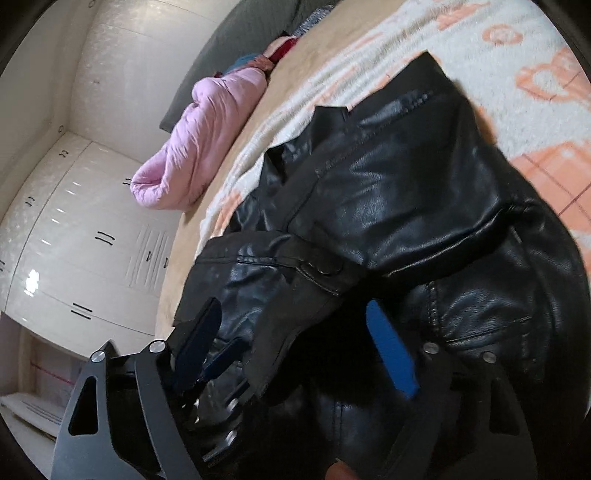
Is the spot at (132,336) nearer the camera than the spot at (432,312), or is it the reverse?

spot at (432,312)

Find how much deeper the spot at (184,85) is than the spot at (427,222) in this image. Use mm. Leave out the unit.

1417

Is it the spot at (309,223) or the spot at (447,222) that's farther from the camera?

spot at (309,223)

